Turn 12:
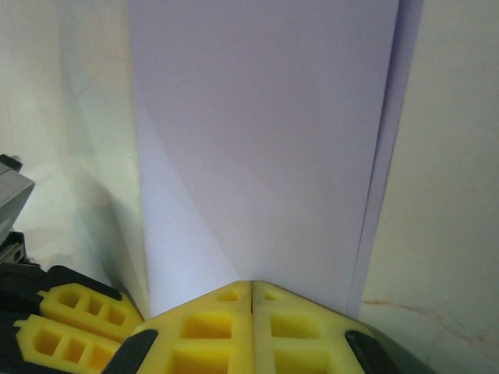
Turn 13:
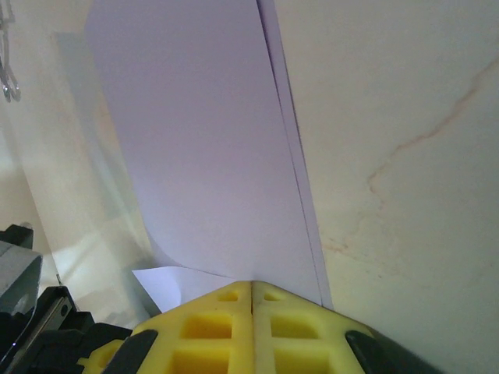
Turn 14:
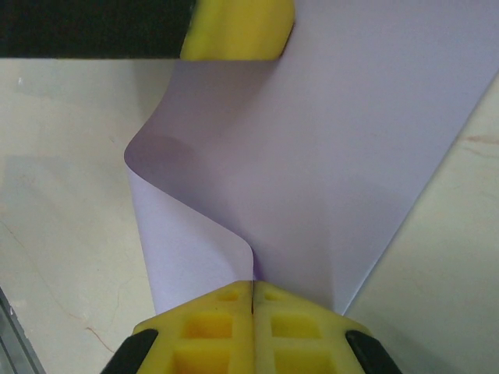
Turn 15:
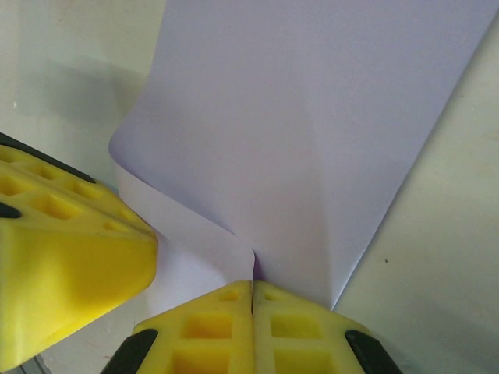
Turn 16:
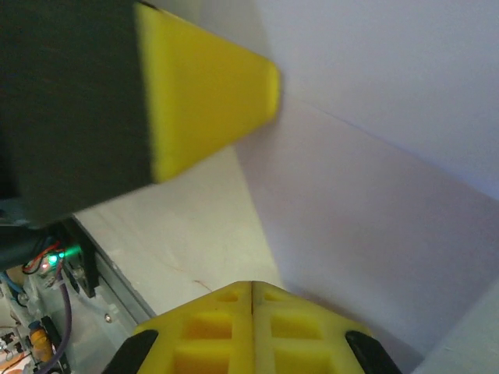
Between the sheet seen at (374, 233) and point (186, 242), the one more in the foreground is the sheet seen at (374, 233).
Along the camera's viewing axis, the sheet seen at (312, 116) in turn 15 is 3.2 in out.
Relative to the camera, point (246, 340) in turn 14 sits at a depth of 2.4 in.
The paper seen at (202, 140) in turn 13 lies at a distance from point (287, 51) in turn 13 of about 1.6 in.
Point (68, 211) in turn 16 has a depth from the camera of 2.7 in.
